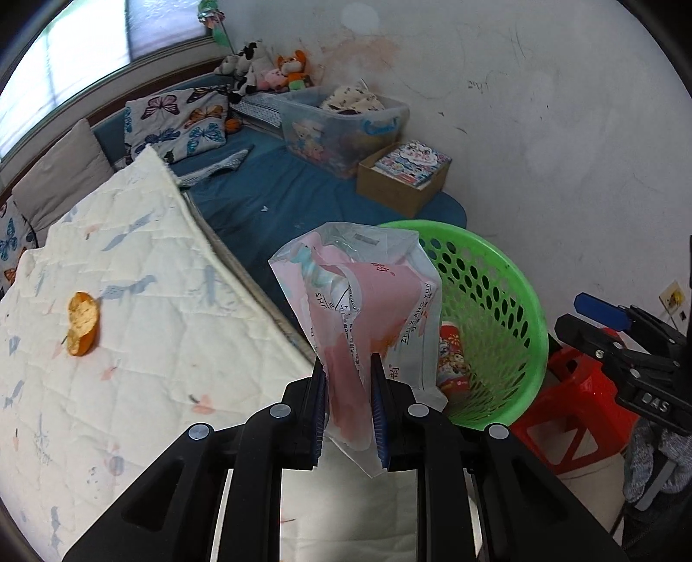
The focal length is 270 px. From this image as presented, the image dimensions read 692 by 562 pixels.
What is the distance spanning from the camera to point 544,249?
67.3 cm

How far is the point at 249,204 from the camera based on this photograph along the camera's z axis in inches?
29.79

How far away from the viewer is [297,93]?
800 millimetres

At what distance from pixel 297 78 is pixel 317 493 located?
140.1cm

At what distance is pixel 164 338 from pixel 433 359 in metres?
0.210

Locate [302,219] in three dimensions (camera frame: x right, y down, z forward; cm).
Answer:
(-11.7, -20.8, 71.8)

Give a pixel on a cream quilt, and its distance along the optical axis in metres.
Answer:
(143, 303), 0.205 metres

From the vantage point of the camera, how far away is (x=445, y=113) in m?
0.670

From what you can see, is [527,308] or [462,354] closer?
[527,308]

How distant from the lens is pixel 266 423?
0.069 m

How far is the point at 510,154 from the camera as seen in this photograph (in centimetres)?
59.3

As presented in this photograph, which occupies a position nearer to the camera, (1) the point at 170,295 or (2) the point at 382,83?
(1) the point at 170,295

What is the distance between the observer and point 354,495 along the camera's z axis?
0.136 metres

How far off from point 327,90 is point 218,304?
3.499ft

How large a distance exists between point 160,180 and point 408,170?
69.1 centimetres

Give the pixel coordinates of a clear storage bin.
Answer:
[342, 126]

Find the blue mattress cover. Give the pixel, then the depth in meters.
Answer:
(277,190), 0.795 meters

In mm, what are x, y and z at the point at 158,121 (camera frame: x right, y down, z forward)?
(-932, -863, 866)

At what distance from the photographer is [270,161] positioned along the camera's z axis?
2.985ft

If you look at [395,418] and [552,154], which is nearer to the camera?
[395,418]
